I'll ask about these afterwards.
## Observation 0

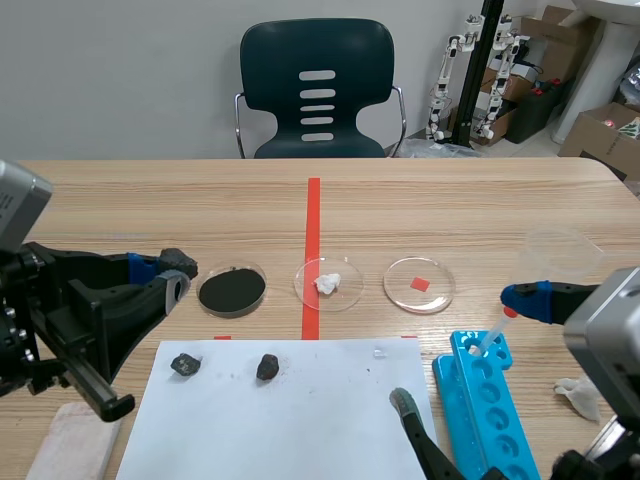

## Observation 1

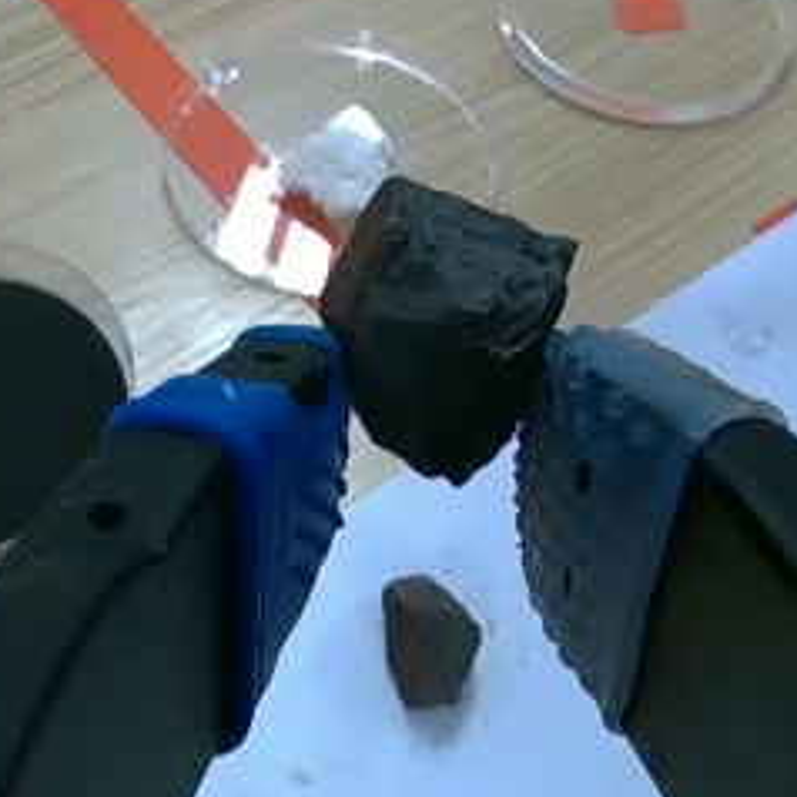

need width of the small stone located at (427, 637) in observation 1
1.9 cm
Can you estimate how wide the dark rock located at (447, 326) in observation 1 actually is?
2.4 cm
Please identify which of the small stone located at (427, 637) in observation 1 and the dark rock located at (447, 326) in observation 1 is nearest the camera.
the dark rock
